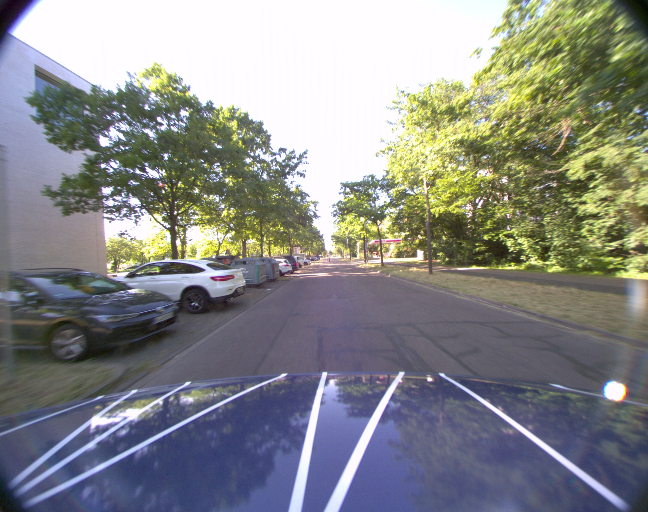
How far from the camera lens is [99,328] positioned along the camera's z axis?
3688 mm

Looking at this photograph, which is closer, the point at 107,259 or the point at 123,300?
the point at 123,300

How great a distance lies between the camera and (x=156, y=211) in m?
14.4

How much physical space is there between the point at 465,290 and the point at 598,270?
787 centimetres

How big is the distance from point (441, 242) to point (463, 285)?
69.6 ft

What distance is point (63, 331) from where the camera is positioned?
12.4 feet

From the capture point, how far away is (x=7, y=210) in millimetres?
13698

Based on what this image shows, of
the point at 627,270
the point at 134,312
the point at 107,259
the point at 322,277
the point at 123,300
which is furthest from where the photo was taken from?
the point at 107,259

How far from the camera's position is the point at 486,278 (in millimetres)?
10409

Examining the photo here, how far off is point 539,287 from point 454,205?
535 inches

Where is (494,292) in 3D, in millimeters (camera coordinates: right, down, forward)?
(5633, 1144, 7593)

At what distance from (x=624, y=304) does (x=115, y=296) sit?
11596 millimetres

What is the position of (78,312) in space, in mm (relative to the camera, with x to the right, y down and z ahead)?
(-4051, 877, 3738)

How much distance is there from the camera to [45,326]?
11.6 feet

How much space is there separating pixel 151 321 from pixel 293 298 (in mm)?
5450

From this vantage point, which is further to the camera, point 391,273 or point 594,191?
point 391,273

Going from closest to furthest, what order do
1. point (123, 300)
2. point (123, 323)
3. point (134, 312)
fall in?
point (123, 323), point (134, 312), point (123, 300)

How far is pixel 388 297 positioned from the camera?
320 inches

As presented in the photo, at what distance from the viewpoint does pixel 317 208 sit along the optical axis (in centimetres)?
3436

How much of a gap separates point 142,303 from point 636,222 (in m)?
17.4

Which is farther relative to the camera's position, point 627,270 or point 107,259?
point 107,259

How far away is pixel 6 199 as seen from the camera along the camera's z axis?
13697 millimetres

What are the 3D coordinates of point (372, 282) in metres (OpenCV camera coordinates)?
(2.61, 1.32, 12.54)
